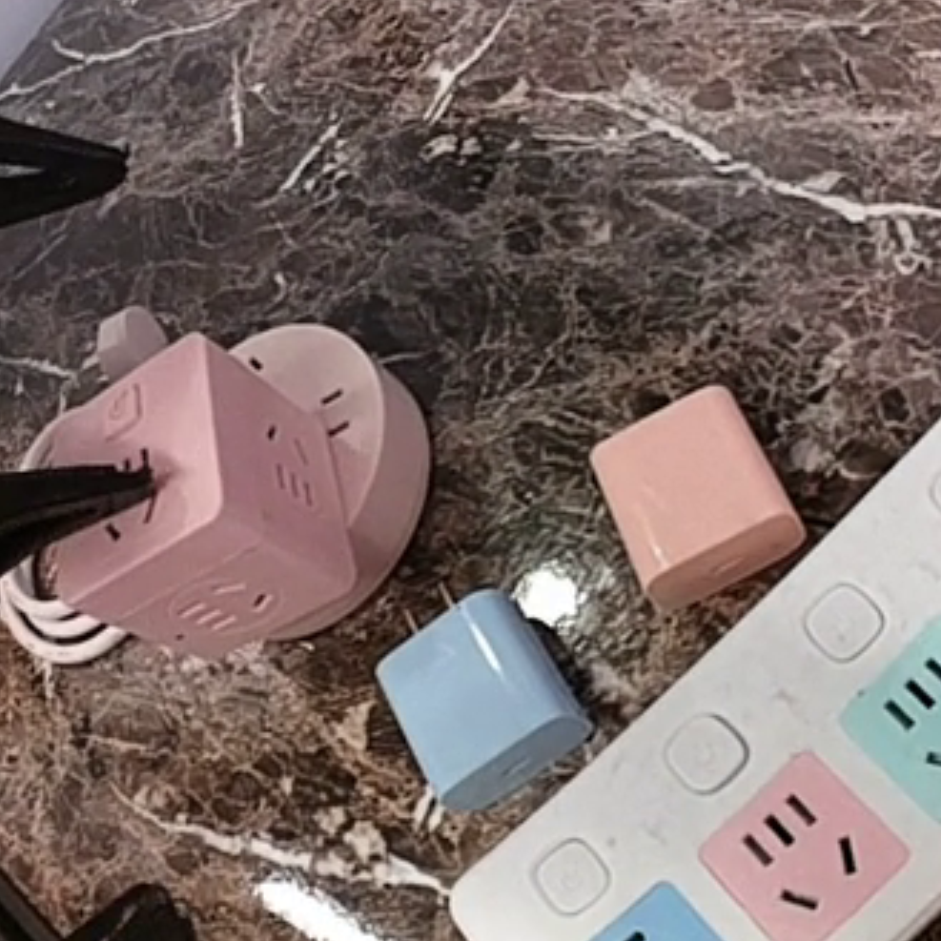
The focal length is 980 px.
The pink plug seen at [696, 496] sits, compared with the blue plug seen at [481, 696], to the right in the photo.
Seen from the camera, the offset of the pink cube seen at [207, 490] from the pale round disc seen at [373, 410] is 1 inch to the left, 1 inch down and 3 inches back.
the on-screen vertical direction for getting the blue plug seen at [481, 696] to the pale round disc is up
